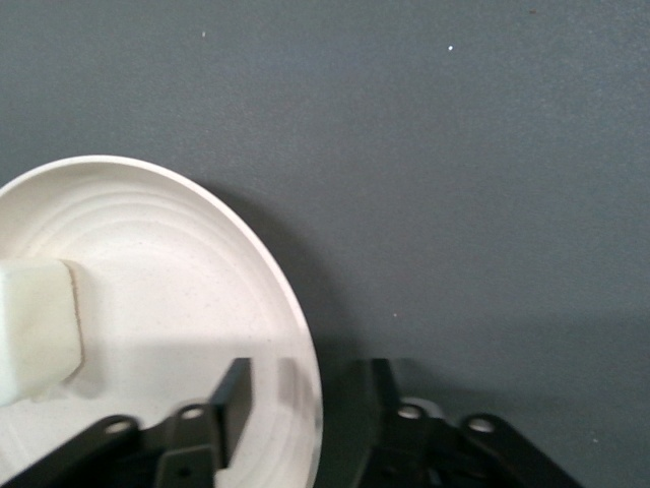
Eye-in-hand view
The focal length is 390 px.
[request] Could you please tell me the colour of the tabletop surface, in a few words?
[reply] Dark grey
[request] How far into the scene is the spot at (x=36, y=325), counting from the camera in centimeters? Round it. Leave out the unit.
[reply] 17
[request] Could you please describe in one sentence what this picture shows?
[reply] A pale, off-white round plate holding a soft-looking white block sits on a plain surface, with the two black fingers of a gripper visible at the bottom of the view.
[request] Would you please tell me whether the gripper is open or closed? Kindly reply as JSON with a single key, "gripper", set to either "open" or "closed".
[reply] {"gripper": "open"}
[request] Let me know the depth of the plate at (x=173, y=264). [centimeters] Round it. Leave out the unit.
[reply] 18
